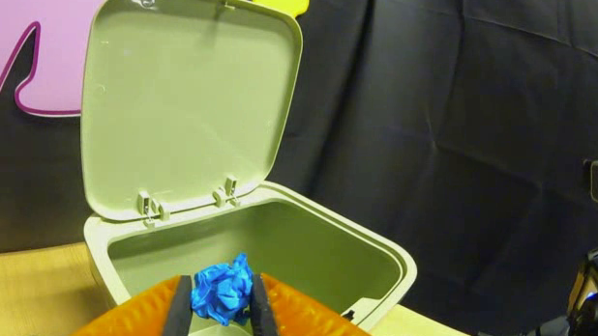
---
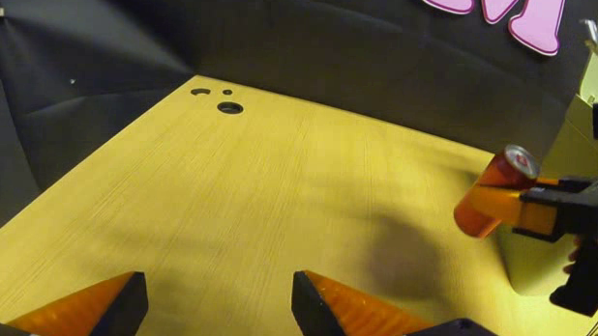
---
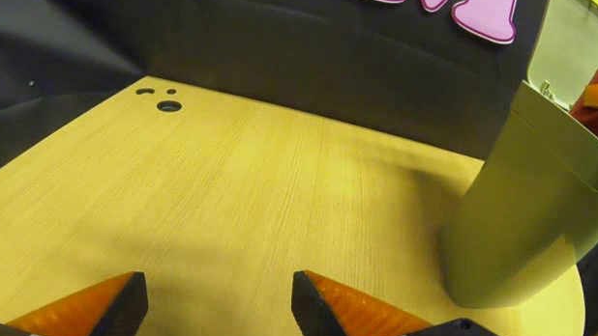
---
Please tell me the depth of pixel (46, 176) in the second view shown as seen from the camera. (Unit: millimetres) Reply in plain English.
The distance between the lens and pixel (46, 176) in the second view shown is 595 millimetres.
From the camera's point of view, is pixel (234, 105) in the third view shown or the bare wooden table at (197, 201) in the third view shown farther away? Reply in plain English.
Of the two, the bare wooden table at (197, 201) in the third view shown and pixel (234, 105) in the third view shown, the farther is pixel (234, 105) in the third view shown.
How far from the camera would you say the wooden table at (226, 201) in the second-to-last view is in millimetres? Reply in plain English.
The photo places the wooden table at (226, 201) in the second-to-last view at a depth of 418 millimetres.
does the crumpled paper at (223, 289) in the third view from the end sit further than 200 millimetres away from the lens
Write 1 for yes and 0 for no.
0
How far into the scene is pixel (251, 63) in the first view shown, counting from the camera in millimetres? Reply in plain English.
The distance from the camera to pixel (251, 63) in the first view shown comes out to 249 millimetres.
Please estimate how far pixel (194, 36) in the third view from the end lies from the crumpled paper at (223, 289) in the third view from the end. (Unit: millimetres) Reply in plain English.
As the crow flies, pixel (194, 36) in the third view from the end to the crumpled paper at (223, 289) in the third view from the end is 189 millimetres.
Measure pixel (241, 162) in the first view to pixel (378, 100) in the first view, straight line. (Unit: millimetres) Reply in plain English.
distance from pixel (241, 162) in the first view to pixel (378, 100) in the first view is roughly 591 millimetres
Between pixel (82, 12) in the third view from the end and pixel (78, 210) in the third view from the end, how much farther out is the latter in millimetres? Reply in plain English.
Depth-wise, pixel (78, 210) in the third view from the end exceeds pixel (82, 12) in the third view from the end by 132 millimetres.
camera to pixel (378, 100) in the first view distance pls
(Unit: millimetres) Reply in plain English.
The camera depth at pixel (378, 100) in the first view is 786 millimetres.
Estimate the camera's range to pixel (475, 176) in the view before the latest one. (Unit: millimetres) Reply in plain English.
Judging by eye, pixel (475, 176) in the view before the latest one is 649 millimetres from the camera.
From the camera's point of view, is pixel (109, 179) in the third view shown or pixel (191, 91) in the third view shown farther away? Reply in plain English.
Comparing pixel (191, 91) in the third view shown with pixel (109, 179) in the third view shown, the object at greater depth is pixel (191, 91) in the third view shown.
